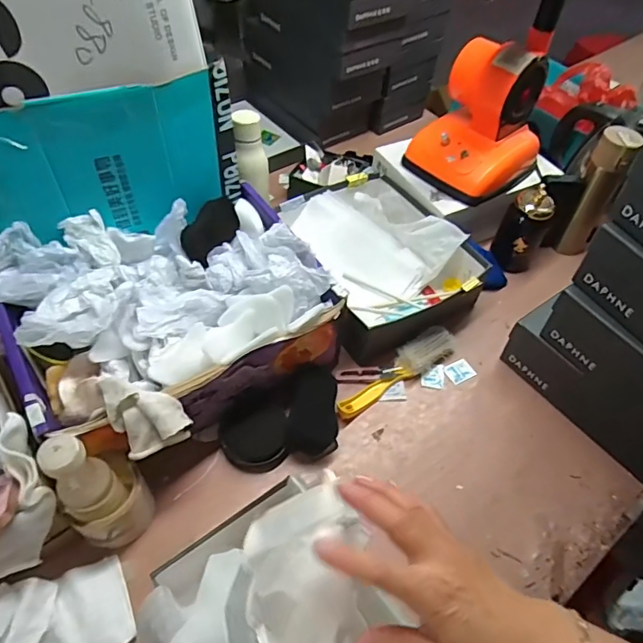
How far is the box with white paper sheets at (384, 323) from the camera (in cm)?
88.0
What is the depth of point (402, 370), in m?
0.760
